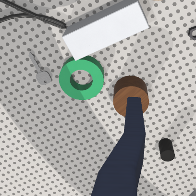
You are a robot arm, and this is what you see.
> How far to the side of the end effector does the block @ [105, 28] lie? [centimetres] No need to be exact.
Left 4 centimetres
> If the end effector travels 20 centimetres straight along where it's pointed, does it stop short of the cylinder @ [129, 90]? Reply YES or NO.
YES
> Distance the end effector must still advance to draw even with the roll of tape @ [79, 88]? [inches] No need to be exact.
11 inches
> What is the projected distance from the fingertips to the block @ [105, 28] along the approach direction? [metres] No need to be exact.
0.25 metres
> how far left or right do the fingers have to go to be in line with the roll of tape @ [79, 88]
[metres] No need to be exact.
Left 0.08 metres
